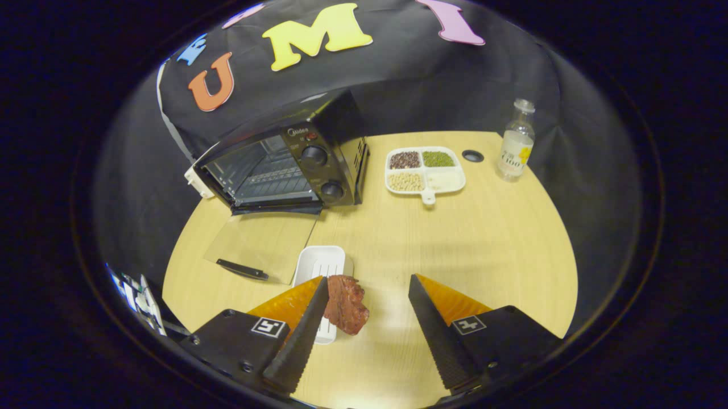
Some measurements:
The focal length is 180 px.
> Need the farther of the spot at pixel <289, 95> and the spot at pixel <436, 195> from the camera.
the spot at pixel <289, 95>
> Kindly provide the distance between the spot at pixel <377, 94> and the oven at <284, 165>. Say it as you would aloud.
thirty-nine centimetres
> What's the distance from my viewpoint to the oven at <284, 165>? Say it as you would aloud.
forty-three centimetres
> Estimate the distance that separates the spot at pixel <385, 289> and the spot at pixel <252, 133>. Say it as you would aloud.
thirty-three centimetres
